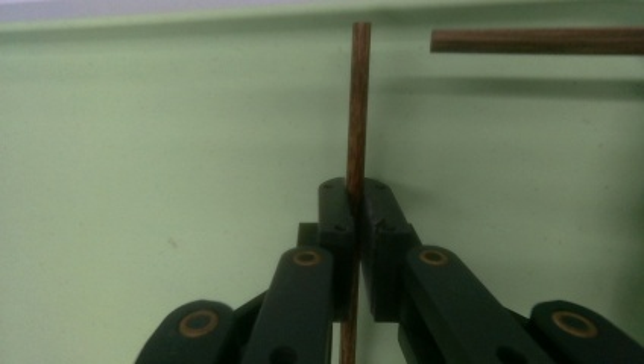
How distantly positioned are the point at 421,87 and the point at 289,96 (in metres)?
0.047

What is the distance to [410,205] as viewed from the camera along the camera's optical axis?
121 millimetres

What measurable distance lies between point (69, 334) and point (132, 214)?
90 mm

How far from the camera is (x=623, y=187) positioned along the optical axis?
0.105 meters

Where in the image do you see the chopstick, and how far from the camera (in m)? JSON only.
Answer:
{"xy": [354, 106], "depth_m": 0.089}

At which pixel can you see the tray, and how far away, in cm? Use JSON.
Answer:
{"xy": [152, 152], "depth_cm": 14.0}

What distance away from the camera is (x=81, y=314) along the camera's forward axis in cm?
17.2

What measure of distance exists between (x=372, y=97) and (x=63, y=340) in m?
0.208

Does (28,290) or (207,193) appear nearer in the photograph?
(207,193)

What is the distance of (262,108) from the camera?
12.5 centimetres

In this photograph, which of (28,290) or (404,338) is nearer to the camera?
(404,338)

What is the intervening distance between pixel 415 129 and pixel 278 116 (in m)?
0.050

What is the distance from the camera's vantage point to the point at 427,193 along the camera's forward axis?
11.8 centimetres

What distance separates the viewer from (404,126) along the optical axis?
0.115 meters

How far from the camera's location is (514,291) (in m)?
0.120

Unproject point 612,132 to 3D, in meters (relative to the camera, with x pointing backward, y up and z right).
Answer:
(-0.102, 0.015, 0.091)

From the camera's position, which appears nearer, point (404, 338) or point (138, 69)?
point (404, 338)

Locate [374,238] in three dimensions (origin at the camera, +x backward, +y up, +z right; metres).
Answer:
(-0.076, -0.013, 0.012)

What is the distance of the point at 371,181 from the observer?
10.2cm
